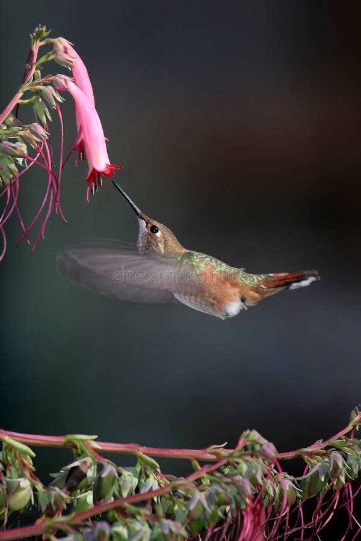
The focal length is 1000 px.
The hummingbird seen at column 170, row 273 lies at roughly 39.4 cm from the camera.
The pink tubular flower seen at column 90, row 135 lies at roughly 33.6 cm from the camera.
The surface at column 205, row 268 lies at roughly 42.4 cm from the camera.
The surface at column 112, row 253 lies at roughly 36.4 cm from the camera.
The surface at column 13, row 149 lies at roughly 28.7 cm from the camera.
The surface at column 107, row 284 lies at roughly 35.4 cm from the camera.
